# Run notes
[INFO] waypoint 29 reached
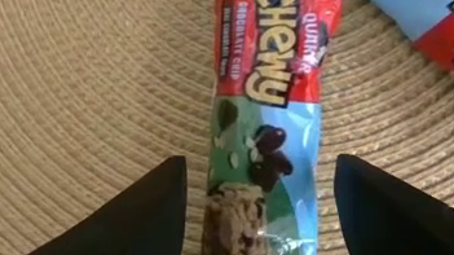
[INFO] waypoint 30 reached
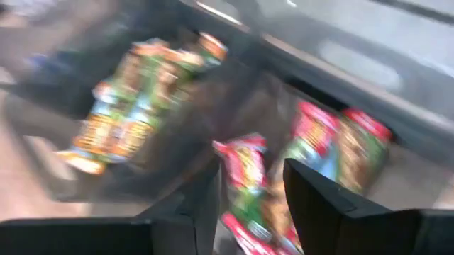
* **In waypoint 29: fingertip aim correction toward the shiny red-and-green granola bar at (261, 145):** Right 0.1 cm, up 0.4 cm
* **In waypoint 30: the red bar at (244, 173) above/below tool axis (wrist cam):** Down 4.3 cm
